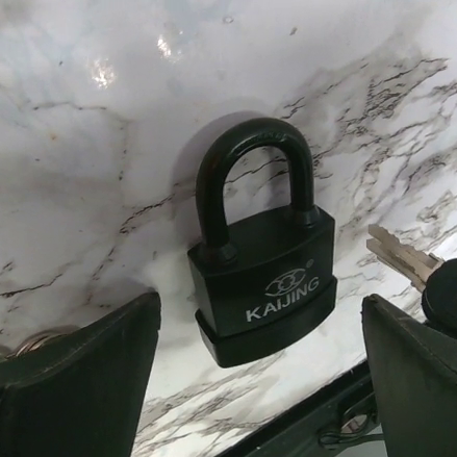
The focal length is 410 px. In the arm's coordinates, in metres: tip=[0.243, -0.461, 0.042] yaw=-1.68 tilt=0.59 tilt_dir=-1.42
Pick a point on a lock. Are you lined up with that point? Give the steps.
Lock: at (261, 267)
Going straight down, the gripper lands at: (260, 299)
Offset right in the image ~ 0.000 m
Offset up in the image ~ 0.020 m
Image right, in the arm's axes = (cos(yaw), sin(yaw)) = (cos(-1.68), sin(-1.68)) = (-0.109, -0.994)
Image up, in the arm's axes = (-sin(yaw), cos(yaw)) = (0.994, -0.109)
Move = offset right * image right + offset up * image up = 0.000 * (-0.109, -0.994) + 0.020 * (0.994, -0.109) = (0.020, -0.002) m
Target = tip + move = (0.243, -0.461) + (0.020, -0.002) = (0.263, -0.463) m
Length of the move = sqrt(0.020**2 + (-0.002)**2) = 0.02010 m
Lined up (within 0.02 m)? 0.02010 >= 0.02, so no
